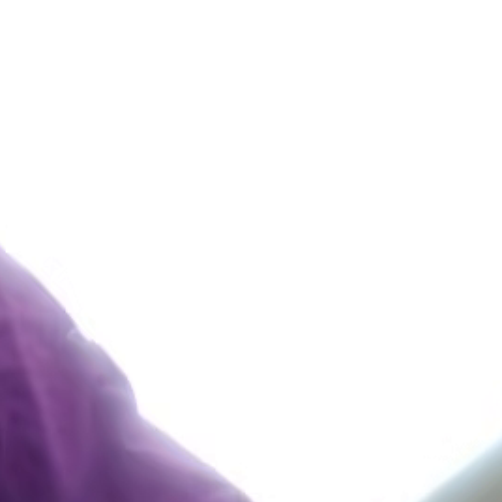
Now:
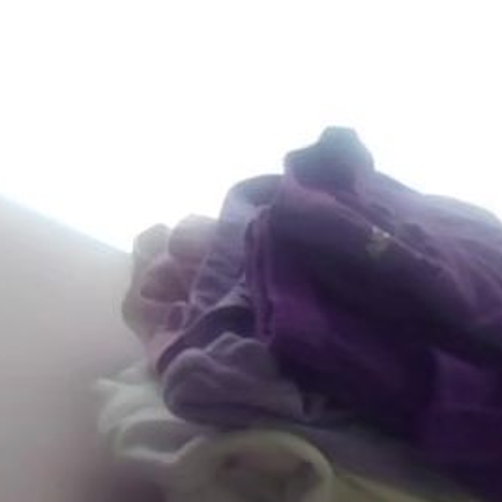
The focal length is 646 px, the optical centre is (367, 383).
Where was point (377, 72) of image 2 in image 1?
out of view
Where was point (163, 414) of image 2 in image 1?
out of view
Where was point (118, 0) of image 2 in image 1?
out of view
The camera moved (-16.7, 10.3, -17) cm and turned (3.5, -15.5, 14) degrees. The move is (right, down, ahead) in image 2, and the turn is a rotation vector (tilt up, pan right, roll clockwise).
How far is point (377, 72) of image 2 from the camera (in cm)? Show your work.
Match in image 1: out of view, so can't triangulate
Depth by eye ≈ 59.6 cm
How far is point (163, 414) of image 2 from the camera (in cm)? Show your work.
Match in image 1: out of view, so can't triangulate
Depth by eye ≈ 24.2 cm
